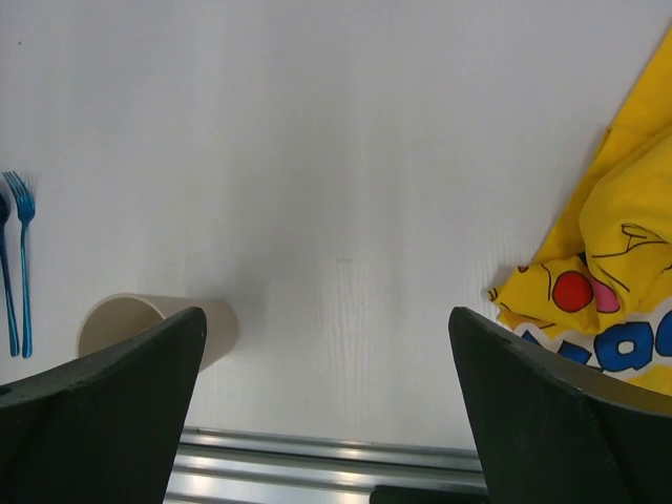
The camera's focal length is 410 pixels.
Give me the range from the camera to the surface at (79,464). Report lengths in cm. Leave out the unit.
7.5
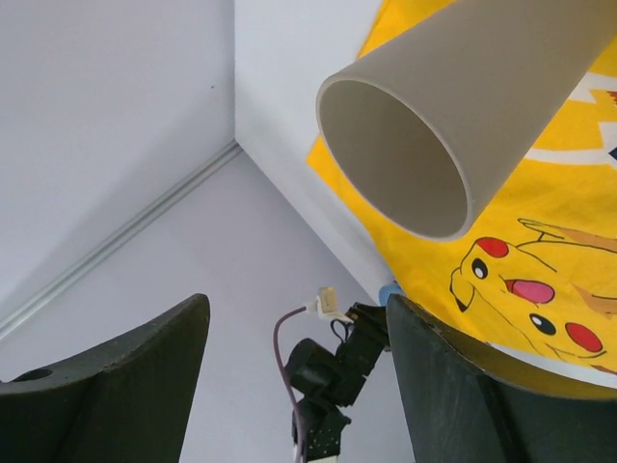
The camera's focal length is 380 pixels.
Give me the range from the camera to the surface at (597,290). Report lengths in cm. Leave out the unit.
29.8
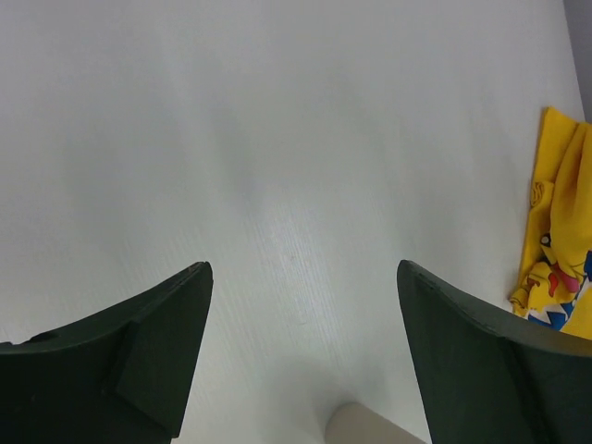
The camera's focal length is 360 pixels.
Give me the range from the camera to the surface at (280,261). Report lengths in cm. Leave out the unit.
36.0
